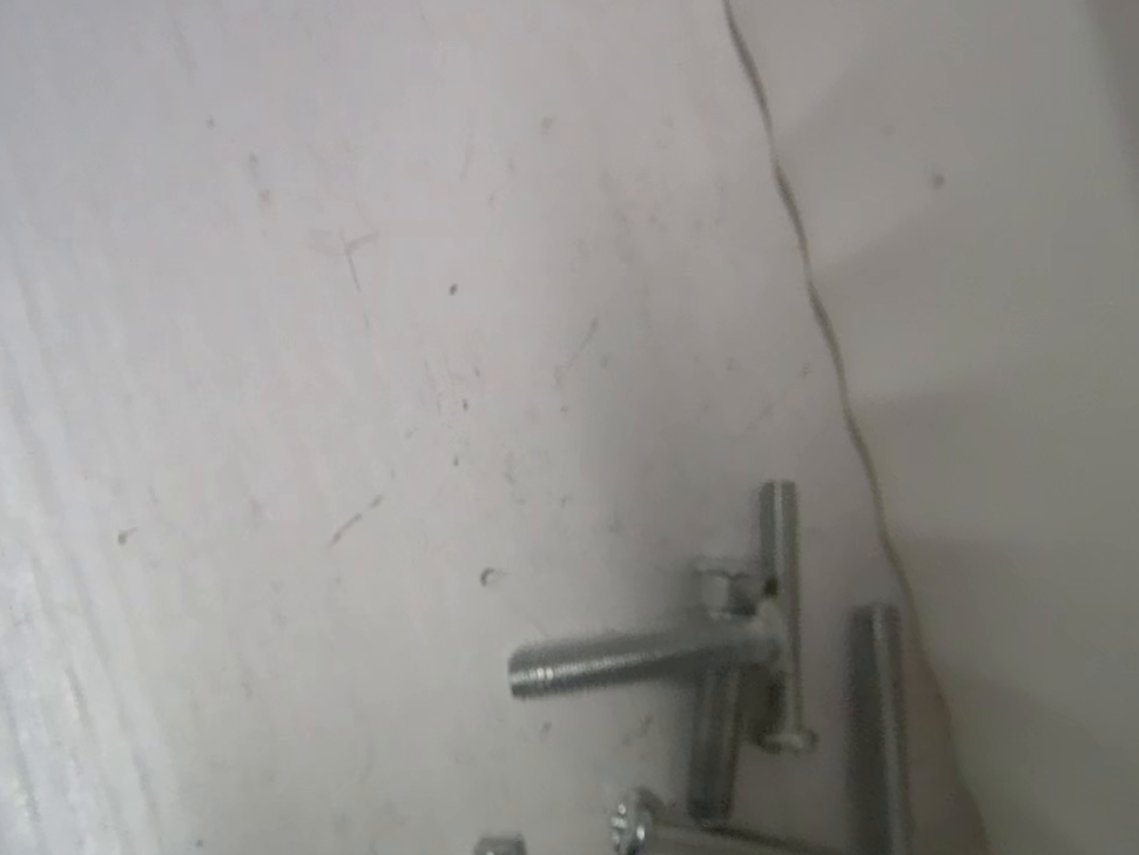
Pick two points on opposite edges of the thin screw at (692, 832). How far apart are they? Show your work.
True size ~ 2.7 cm
Edge pixels: (611, 822), (808, 847)
Size in pixels = sqrt((808 - 611)**2 + (847 - 822)**2) = 199 px
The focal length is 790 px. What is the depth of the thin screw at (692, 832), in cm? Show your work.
Depth = focal length * true size / size in pixels = 790 * 2.7 / 199 = 10.7 cm
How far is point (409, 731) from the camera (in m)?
0.099
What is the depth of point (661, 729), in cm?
10.4
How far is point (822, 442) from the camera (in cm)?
10.8
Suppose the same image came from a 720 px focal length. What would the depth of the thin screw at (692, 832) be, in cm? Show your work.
Depth = focal length * true size / size in pixels = 720 * 2.7 / 199 = 9.8 cm
